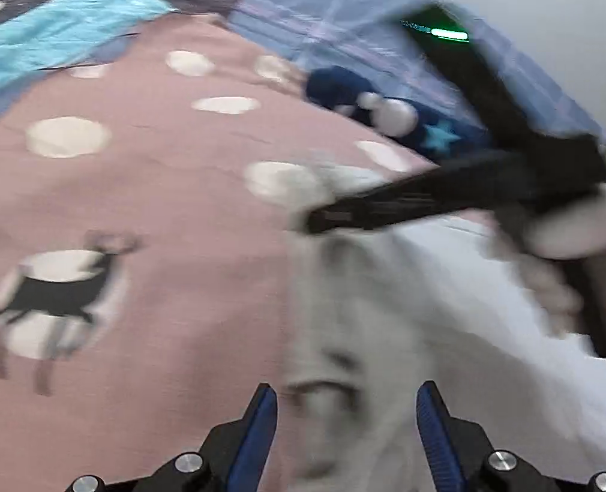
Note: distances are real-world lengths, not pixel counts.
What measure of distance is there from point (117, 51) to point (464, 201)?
1.612ft

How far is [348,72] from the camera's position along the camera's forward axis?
550 millimetres

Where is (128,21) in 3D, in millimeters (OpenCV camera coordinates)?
(-278, -355, 449)

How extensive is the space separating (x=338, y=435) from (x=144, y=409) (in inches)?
3.15

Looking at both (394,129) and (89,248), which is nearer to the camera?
(89,248)

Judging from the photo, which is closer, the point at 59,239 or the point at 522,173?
the point at 522,173

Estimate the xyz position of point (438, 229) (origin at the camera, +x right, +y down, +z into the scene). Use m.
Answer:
(0.120, -0.017, 0.313)

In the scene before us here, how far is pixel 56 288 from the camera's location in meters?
0.148

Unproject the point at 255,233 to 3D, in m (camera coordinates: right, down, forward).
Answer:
(-0.029, -0.008, 0.224)

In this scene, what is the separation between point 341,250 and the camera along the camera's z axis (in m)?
0.227

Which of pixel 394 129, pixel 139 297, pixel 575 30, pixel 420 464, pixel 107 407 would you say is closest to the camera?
pixel 107 407

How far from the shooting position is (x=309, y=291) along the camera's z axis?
0.638 ft

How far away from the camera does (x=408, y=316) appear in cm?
20.9

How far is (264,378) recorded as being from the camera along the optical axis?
14.9 centimetres

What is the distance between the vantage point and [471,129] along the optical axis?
0.536m

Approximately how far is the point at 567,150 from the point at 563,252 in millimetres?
48

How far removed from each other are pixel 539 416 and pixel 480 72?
0.213 m

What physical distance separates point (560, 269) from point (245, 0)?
1082 mm

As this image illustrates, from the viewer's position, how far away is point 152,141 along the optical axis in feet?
0.922

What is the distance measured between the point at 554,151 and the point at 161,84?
1.371 ft

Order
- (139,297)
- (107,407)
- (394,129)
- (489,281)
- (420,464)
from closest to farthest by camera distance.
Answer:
1. (107,407)
2. (420,464)
3. (139,297)
4. (489,281)
5. (394,129)

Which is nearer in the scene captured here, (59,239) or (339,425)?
(339,425)

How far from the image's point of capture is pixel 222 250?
0.664 ft
